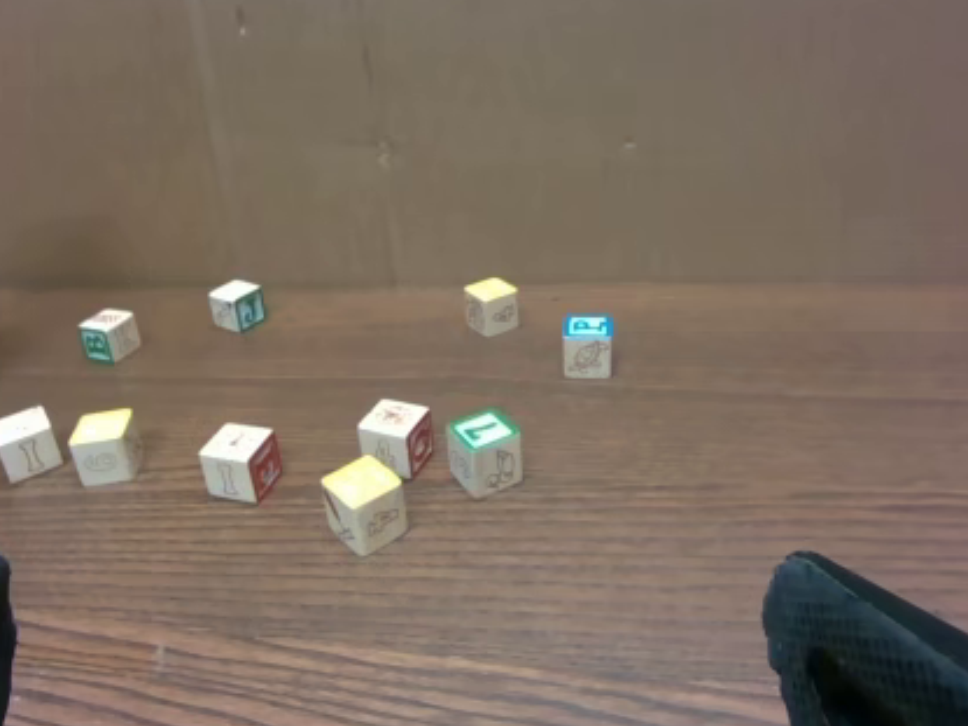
What's the camera depth reading for the wooden cube at (362, 486) (cm)? -> 36.3
Of the pale cube at (395, 430) and the blue-faced cube at (586, 327), which is a longer way from the camera? -> blue-faced cube
how wide is the wooden cube at (362, 486), more than 2 cm? -> Yes
